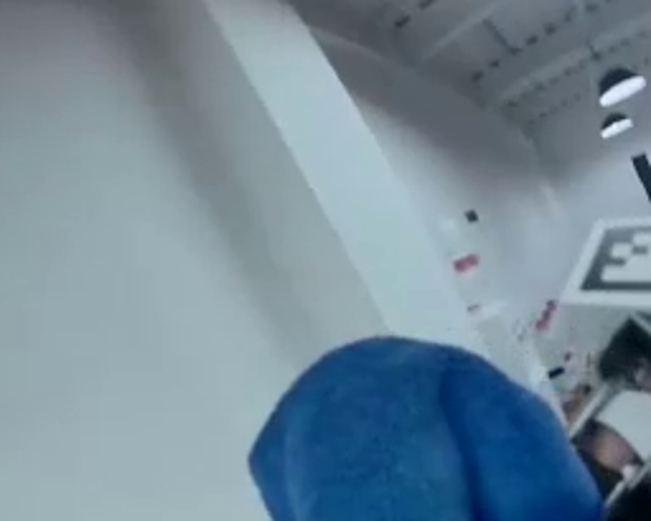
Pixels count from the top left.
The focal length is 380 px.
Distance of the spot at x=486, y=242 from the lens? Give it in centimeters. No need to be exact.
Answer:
249
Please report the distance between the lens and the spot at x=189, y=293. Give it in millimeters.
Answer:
971
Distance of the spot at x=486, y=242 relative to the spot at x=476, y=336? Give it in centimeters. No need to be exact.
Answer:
134
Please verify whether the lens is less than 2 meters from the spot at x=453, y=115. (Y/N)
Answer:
N
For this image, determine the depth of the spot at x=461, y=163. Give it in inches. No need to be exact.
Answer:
110
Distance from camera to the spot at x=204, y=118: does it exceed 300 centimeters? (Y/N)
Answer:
N
